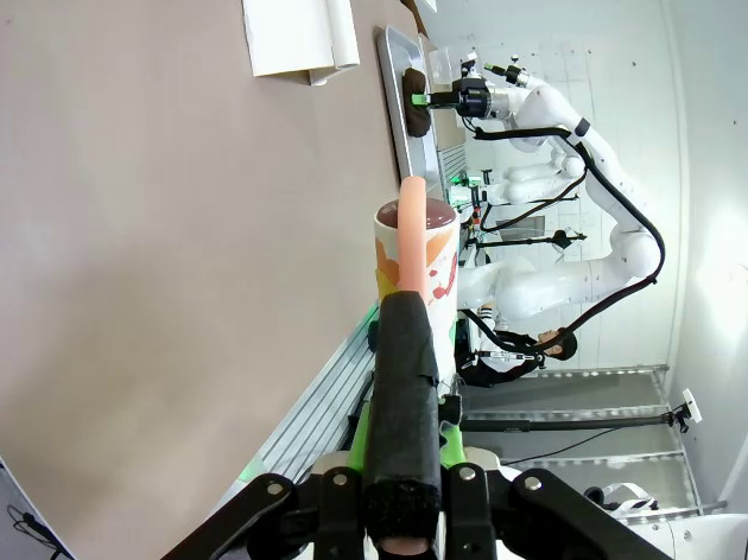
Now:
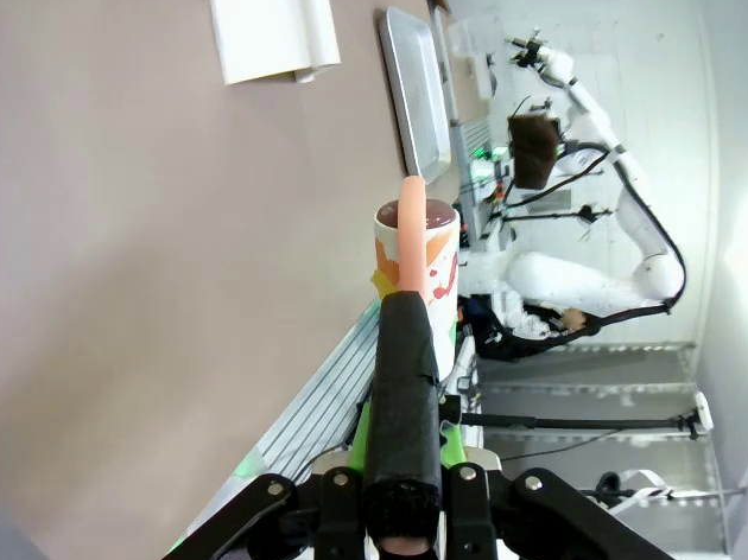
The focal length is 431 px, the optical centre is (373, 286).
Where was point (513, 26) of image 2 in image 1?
[492, 54]
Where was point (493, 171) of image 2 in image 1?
[470, 196]
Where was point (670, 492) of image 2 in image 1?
[654, 503]
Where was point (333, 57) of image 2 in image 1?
[353, 57]
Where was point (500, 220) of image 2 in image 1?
[475, 246]
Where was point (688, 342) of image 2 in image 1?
[660, 365]
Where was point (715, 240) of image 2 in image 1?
[687, 263]
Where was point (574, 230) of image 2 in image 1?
[548, 255]
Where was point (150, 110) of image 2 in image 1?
[186, 88]
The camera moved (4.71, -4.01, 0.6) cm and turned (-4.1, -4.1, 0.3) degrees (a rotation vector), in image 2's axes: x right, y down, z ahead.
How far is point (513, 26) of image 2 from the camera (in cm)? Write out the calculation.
Match in image 1: (492, 54)
Lens distortion: too large to triangulate
Depth ≈ 316.6 cm
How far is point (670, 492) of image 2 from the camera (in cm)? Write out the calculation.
Match in image 1: (654, 503)
Lens distortion: too large to triangulate
Depth ≈ 121.5 cm
